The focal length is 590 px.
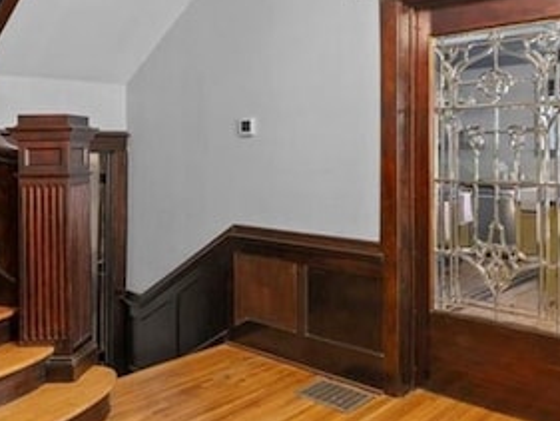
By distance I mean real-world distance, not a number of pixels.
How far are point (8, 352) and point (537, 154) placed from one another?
247 centimetres

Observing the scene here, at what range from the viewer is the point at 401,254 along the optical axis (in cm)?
292

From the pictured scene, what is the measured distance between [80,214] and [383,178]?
1.44 metres

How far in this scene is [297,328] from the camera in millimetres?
3434

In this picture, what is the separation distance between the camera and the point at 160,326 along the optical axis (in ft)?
14.6

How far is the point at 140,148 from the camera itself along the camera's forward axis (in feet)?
15.1

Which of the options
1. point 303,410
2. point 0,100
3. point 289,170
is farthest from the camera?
point 0,100

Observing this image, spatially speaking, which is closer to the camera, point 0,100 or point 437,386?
point 437,386

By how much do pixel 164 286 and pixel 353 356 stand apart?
1734mm

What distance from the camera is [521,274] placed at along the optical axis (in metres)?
2.62

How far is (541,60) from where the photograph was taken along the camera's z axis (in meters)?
2.44

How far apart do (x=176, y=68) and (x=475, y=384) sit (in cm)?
286

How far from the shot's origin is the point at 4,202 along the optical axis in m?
2.94

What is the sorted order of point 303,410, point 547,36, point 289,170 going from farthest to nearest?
point 289,170 > point 303,410 > point 547,36

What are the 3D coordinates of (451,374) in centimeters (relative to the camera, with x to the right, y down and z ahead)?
(85, 80, 288)

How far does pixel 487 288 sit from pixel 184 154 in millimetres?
2331

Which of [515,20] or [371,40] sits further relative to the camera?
[371,40]

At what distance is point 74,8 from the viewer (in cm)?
380

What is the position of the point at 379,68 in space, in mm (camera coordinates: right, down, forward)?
(515, -726, 2907)

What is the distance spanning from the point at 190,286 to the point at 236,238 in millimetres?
605

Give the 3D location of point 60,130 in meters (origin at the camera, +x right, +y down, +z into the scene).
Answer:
(-0.95, -0.36, 2.72)

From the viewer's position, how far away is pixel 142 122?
4556 millimetres

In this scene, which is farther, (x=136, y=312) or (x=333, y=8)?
(x=136, y=312)
